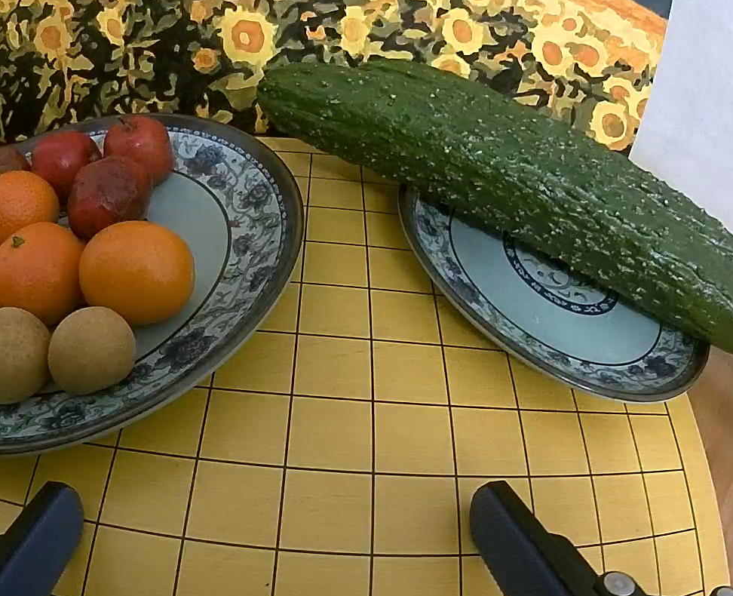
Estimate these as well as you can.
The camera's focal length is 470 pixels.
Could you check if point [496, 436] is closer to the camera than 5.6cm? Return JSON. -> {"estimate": false}
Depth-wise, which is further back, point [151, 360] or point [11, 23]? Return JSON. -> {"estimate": "point [11, 23]"}
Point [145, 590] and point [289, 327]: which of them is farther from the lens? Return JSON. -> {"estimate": "point [289, 327]"}
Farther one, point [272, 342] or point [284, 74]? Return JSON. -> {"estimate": "point [284, 74]"}
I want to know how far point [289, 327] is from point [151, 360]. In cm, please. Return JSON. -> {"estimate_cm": 5}
